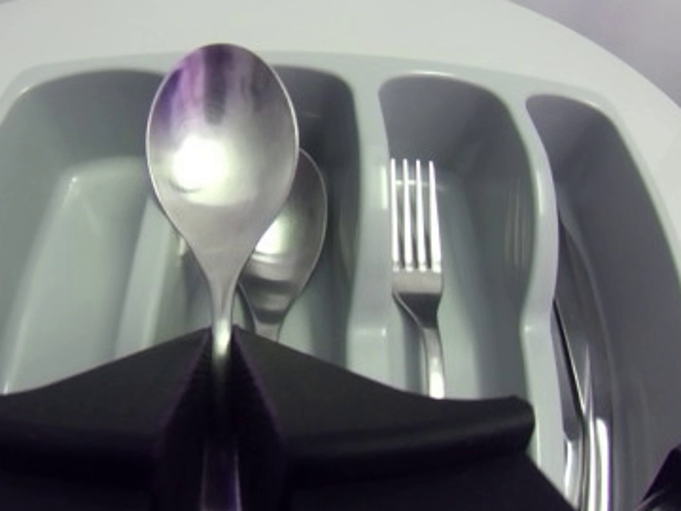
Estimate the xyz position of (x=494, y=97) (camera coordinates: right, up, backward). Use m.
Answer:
(0.066, 0.061, -0.160)

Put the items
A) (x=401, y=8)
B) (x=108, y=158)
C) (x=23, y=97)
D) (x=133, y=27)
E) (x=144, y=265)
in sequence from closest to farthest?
1. (x=144, y=265)
2. (x=23, y=97)
3. (x=108, y=158)
4. (x=133, y=27)
5. (x=401, y=8)

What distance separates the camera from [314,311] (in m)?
0.157

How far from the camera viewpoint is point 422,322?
0.159 meters

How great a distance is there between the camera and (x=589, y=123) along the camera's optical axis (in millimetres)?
174

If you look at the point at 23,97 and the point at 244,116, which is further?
the point at 23,97

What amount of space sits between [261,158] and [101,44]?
237 millimetres

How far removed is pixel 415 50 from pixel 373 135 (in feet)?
0.547

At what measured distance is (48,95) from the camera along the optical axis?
0.465ft

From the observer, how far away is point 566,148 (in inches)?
7.38

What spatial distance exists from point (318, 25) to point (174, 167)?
0.223 meters

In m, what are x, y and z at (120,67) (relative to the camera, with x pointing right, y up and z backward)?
(-0.085, 0.076, -0.144)

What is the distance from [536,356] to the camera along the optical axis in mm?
141

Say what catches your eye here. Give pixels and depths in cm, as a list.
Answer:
- organizer [57, 265]: 15.6 cm

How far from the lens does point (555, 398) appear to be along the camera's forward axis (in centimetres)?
13.5

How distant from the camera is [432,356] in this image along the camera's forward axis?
154mm

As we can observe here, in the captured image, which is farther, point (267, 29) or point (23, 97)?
point (267, 29)

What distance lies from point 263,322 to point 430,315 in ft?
0.205
